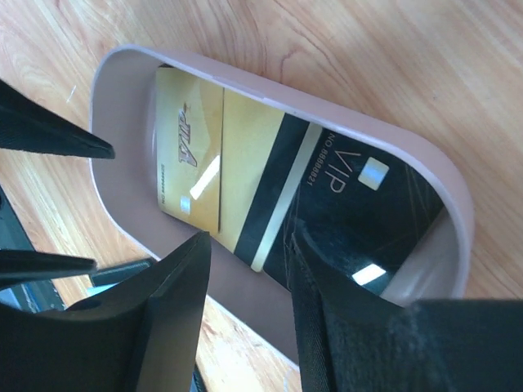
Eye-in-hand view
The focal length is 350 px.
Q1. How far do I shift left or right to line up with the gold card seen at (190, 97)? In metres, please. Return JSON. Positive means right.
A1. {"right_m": -0.031}

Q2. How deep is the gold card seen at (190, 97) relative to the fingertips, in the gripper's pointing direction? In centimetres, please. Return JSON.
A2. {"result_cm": 7.6}

